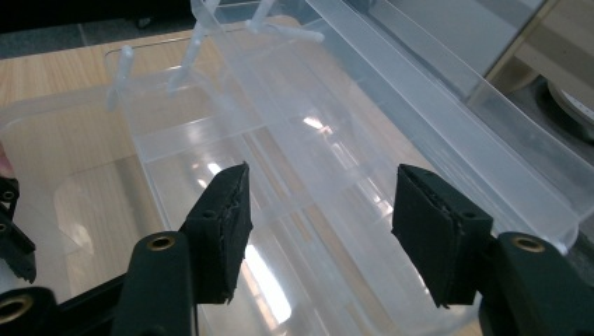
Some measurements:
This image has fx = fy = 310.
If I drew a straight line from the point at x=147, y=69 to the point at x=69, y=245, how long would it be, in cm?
roughly 27.4cm
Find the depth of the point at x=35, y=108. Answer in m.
roughly 0.270m
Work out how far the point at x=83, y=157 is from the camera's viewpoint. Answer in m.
roughly 0.351m
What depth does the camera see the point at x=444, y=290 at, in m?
roughly 0.074m
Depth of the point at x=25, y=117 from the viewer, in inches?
roughly 10.6in
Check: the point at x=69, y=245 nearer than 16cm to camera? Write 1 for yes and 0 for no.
0
